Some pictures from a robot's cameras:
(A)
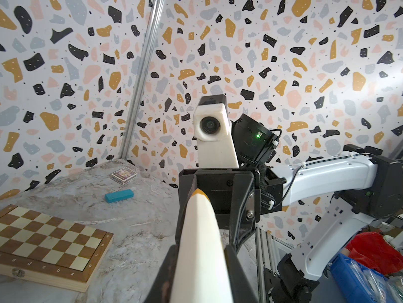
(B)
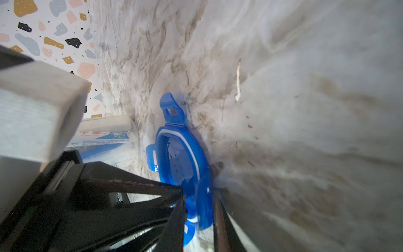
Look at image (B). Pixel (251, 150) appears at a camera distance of 73 millimeters.
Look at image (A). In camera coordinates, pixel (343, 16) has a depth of 580 millimeters.
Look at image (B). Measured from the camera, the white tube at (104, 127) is 216 millimeters away.
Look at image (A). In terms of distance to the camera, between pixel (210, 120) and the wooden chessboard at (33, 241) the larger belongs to the wooden chessboard at (33, 241).
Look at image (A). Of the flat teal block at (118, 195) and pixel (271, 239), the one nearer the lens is the flat teal block at (118, 195).
